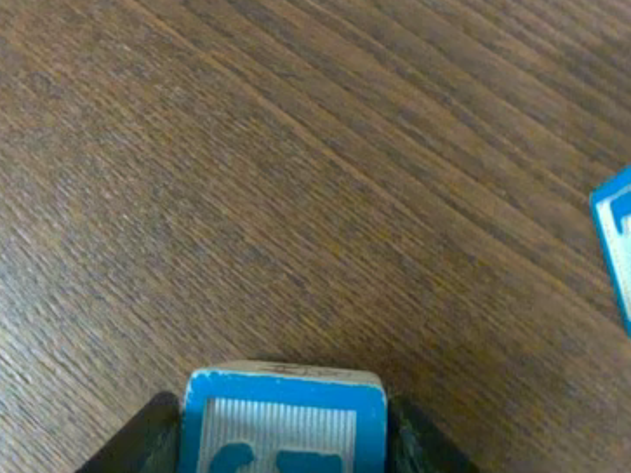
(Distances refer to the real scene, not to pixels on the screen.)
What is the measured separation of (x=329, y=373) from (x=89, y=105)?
8.5 centimetres

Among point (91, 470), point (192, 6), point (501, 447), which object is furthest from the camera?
point (192, 6)

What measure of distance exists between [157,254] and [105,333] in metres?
0.020

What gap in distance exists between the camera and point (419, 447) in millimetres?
75

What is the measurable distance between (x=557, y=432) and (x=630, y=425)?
1.3 centimetres

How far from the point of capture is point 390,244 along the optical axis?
0.118 metres

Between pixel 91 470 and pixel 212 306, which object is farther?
pixel 212 306

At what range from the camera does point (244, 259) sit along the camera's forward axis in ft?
0.394

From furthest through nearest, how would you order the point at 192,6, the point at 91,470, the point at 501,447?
the point at 192,6 > the point at 501,447 > the point at 91,470

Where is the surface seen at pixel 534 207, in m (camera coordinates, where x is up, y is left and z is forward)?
(0.006, -0.044, 0.117)

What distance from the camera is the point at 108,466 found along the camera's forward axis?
0.218 feet

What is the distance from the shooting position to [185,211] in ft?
0.405

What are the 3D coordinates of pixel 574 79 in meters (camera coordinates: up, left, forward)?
(0.033, -0.054, 0.121)

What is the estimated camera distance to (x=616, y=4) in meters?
0.123

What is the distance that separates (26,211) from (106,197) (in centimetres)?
2.0

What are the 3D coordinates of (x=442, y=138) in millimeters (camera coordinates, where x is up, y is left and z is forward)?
(21, -27, 121)

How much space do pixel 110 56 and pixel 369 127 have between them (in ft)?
0.213

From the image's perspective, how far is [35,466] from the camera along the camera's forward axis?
0.116 m

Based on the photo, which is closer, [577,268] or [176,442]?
[176,442]

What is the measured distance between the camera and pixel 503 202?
11.8 cm

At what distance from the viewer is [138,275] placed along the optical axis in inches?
4.79

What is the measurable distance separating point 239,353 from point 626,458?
75mm

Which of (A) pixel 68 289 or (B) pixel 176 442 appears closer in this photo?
(B) pixel 176 442
